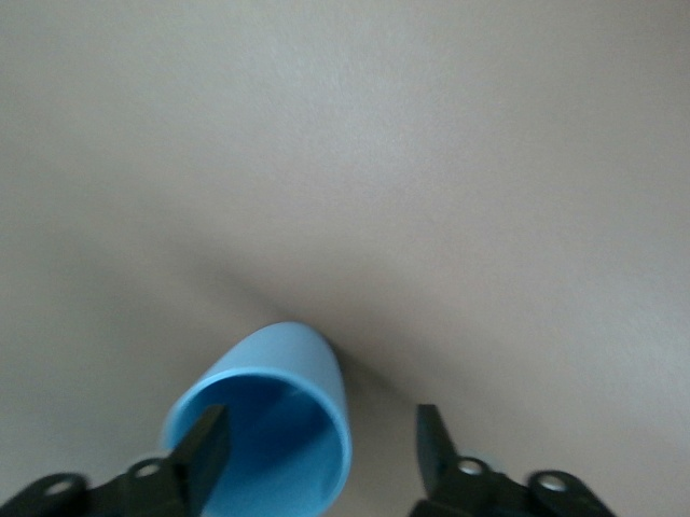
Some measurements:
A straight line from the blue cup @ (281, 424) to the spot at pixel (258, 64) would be 20 centimeters long.
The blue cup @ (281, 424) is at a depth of 22 centimeters.
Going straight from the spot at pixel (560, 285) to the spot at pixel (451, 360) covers 8 centimeters.
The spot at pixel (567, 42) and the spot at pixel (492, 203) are 10 centimeters apart.
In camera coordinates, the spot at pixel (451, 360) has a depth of 27 centimeters.
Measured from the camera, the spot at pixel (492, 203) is 25 centimeters away.
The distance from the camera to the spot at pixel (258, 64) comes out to 23 centimeters.
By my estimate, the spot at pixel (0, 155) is 24 centimeters from the camera.
